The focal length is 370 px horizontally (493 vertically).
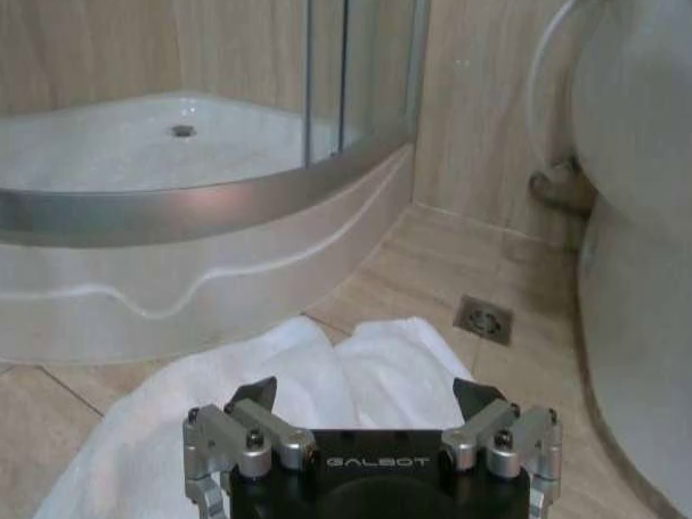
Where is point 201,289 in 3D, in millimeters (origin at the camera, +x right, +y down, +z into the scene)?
(-205, 32, 527)

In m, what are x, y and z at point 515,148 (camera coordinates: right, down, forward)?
(0.370, -0.181, 0.807)

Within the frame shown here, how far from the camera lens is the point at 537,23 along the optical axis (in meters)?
0.731

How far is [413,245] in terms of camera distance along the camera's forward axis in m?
0.852

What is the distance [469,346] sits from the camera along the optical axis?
24.49 inches

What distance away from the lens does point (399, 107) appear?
2.931 feet

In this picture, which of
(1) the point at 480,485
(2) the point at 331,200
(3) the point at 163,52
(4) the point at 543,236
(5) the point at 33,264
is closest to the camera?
(1) the point at 480,485

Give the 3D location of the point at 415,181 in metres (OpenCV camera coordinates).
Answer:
(0.175, -0.147, 0.935)

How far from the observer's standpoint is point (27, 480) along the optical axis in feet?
1.331

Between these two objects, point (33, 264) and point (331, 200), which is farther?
point (331, 200)

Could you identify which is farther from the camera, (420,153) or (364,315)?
(420,153)

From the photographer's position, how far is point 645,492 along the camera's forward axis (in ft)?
1.405

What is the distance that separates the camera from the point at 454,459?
0.392 ft

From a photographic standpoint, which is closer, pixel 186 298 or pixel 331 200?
pixel 186 298

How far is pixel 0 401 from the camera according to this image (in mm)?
481

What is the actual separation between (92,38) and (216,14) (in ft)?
1.089

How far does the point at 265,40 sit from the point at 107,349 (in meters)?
0.768

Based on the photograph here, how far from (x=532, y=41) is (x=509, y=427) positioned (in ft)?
2.560

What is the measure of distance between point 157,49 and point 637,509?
1372mm

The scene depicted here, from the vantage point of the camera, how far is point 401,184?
0.905m

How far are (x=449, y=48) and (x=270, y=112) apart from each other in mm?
522

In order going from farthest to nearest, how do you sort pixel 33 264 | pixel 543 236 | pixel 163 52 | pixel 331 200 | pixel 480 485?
pixel 163 52, pixel 543 236, pixel 331 200, pixel 33 264, pixel 480 485

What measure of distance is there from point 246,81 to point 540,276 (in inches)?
34.56
